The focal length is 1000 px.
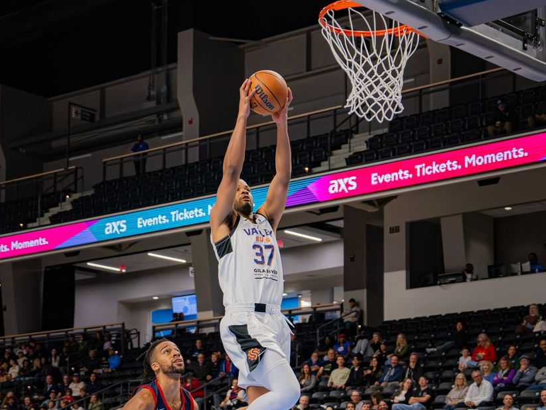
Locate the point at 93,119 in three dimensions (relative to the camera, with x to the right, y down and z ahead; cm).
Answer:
(-502, -238, 2799)

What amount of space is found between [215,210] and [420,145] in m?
12.7

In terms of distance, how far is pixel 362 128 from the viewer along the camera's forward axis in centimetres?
2218

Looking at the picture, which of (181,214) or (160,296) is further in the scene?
(160,296)

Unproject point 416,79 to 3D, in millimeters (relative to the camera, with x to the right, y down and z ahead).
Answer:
(3320, -2906, 23293)

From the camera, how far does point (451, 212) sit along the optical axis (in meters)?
21.0

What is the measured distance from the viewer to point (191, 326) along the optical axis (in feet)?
78.7

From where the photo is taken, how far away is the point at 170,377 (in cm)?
594

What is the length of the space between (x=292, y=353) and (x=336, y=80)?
846 centimetres

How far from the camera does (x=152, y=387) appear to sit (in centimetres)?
590

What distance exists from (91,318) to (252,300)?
27507mm

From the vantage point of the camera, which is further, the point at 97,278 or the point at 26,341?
the point at 97,278

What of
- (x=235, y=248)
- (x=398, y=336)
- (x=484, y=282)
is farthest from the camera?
(x=484, y=282)

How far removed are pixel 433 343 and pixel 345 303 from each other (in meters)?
5.55

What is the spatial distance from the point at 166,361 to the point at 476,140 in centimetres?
1242

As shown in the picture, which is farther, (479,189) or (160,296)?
(160,296)

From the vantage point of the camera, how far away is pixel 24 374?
23.4m

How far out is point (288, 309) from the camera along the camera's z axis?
22.2 m

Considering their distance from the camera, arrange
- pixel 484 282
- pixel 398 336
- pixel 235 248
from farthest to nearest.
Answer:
pixel 484 282, pixel 398 336, pixel 235 248

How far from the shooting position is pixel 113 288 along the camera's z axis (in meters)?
32.1

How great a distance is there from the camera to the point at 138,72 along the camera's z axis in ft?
89.2

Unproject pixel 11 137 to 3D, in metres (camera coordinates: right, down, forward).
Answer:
(-7.49, -1.92, 28.60)

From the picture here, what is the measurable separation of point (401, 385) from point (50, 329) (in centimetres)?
1474
